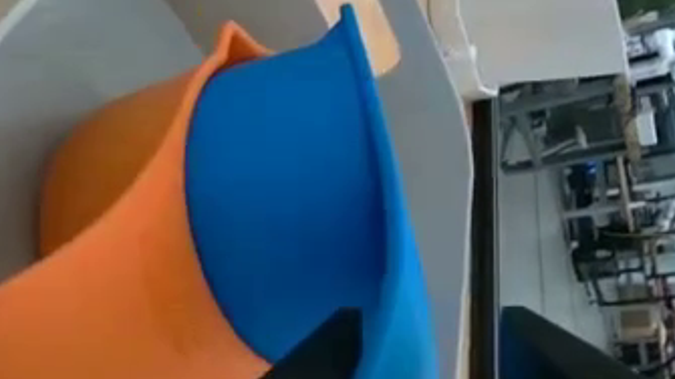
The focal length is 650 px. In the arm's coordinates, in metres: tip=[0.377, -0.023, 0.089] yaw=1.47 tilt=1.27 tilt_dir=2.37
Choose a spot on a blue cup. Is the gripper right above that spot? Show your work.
Blue cup: at (293, 200)
Going straight down, the gripper lands at: (207, 366)
Error right in the picture ≈ -0.011 m (as if seen from straight overhead; perspective puts the point's pixel right of the landing spot)
Error up in the picture ≈ 0.024 m
Picture right, in the arm's axes = (cos(yaw), sin(yaw)) = (cos(1.47), sin(1.47)) = (0.101, 0.995)
Picture up, in the arm's axes = (-sin(yaw), cos(yaw)) = (-0.995, 0.101)
Move = error right × picture right + error up × picture up = -0.011 × (0.101, 0.995) + 0.024 × (-0.995, 0.101) = (-0.025, -0.009) m
Goal = tip + move = (0.377, -0.023) + (-0.025, -0.009) = (0.352, -0.032) m
Distance to move = √((-0.025)² + (-0.009)²) = 0.027 m
Lined up (within 0.02 m)? 0.027 ≥ 0.02, so no
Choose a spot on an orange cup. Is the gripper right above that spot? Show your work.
Orange cup: at (121, 299)
Going straight down, the gripper lands at: (207, 366)
Error right in the picture ≈ -0.024 m
Error up in the picture ≈ 0.006 m
Picture right, in the arm's axes = (cos(yaw), sin(yaw)) = (cos(1.47), sin(1.47)) = (0.101, 0.995)
Picture up, in the arm's axes = (-sin(yaw), cos(yaw)) = (-0.995, 0.101)
Move = error right × picture right + error up × picture up = -0.024 × (0.101, 0.995) + 0.006 × (-0.995, 0.101) = (-0.008, -0.023) m
Goal = tip + move = (0.377, -0.023) + (-0.008, -0.023) = (0.369, -0.046) m
Distance to move = √((-0.008)² + (-0.023)²) = 0.024 m
Lined up (within 0.02 m)? 0.024 ≥ 0.02, so no
